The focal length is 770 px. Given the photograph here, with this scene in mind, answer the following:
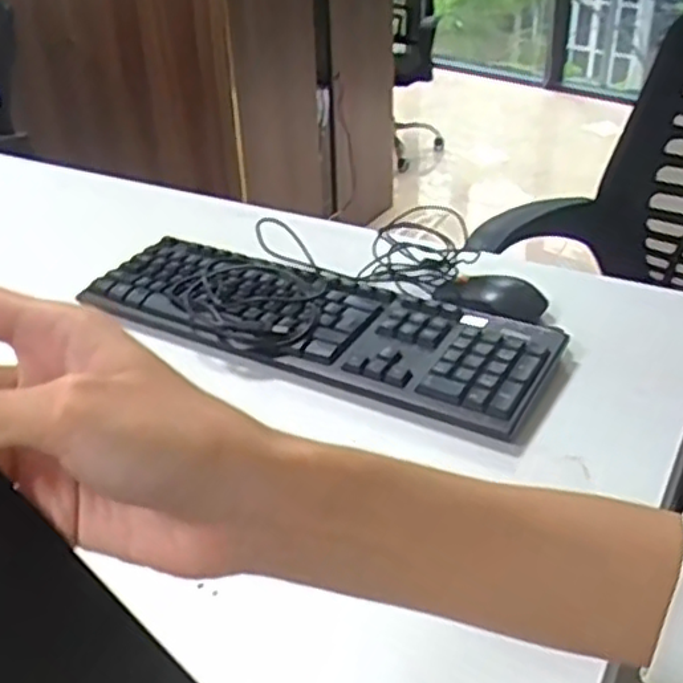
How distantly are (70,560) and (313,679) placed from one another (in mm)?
179

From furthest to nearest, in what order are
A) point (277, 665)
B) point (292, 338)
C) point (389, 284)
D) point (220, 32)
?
point (220, 32)
point (389, 284)
point (292, 338)
point (277, 665)

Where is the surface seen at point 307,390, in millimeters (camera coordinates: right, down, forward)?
(-28, 40, 625)

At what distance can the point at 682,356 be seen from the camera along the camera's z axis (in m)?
0.822

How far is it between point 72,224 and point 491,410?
0.710 metres

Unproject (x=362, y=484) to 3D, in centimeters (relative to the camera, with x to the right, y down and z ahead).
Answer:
(0.7, 4.9, 26.5)

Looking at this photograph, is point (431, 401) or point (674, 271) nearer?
point (431, 401)

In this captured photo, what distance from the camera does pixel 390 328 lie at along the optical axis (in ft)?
2.148

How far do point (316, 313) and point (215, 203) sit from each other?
36.2cm

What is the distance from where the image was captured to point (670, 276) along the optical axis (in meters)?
1.238

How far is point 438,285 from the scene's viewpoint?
28.52 inches

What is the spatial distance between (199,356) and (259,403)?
7.1 centimetres

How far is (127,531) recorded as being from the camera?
257 millimetres

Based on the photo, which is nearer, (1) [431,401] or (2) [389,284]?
(1) [431,401]

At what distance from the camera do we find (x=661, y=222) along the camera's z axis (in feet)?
3.855

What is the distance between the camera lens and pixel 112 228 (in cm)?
103.3

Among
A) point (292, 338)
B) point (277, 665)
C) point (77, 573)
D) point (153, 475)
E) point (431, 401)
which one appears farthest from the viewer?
point (292, 338)

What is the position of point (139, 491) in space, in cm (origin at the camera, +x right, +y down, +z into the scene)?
(-6.1, 4.5, 23.1)

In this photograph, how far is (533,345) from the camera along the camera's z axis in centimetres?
61.8

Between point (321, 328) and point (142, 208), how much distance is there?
46.6 centimetres

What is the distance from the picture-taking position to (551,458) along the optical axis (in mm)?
555

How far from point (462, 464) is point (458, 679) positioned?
18.8 cm
